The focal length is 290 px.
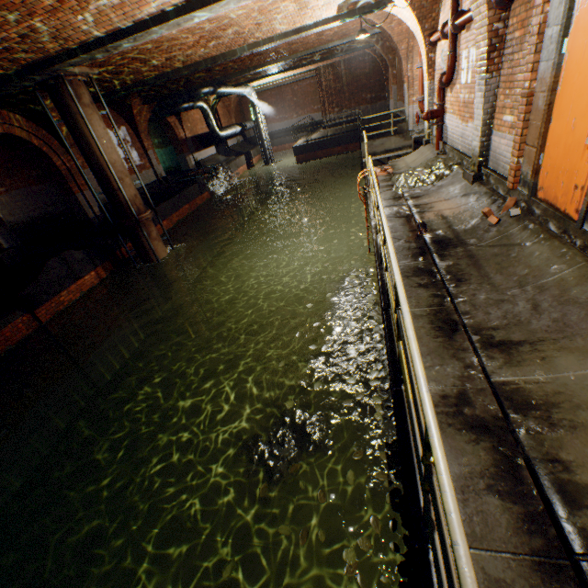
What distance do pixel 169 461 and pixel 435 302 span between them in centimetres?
883

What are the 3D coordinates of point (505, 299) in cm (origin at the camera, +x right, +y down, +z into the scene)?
(246, 6, 342)

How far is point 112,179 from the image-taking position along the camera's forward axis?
9602 mm

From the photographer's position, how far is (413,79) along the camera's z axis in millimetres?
12516

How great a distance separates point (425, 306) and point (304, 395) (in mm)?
6549

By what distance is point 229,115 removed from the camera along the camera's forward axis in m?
28.4

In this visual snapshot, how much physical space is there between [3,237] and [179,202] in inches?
297

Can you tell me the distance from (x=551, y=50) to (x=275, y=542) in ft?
31.2

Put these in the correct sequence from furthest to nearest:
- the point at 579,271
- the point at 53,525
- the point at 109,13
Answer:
the point at 53,525
the point at 109,13
the point at 579,271

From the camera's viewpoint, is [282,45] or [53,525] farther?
[282,45]

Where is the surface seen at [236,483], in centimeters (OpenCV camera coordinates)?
(-152, 503, 779)

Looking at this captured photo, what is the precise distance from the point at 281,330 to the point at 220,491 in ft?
20.9

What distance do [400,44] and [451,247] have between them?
40.6 feet

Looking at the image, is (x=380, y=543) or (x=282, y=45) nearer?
(x=380, y=543)

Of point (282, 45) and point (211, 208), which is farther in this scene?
point (211, 208)

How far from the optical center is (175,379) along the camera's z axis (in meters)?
11.2

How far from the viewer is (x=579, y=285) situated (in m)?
3.04

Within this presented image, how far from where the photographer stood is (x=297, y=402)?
9281 mm

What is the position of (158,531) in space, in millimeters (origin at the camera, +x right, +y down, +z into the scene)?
(-3273, 5737, 7102)

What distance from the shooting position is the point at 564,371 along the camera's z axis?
2.52 metres

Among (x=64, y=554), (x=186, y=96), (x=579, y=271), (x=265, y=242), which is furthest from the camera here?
(x=265, y=242)

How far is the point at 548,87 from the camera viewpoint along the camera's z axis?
362 cm

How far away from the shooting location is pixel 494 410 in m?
2.54
